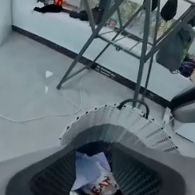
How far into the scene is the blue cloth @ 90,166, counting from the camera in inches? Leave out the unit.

21.7

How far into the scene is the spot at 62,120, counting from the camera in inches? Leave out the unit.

31.2

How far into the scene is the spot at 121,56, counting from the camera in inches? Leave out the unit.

41.8

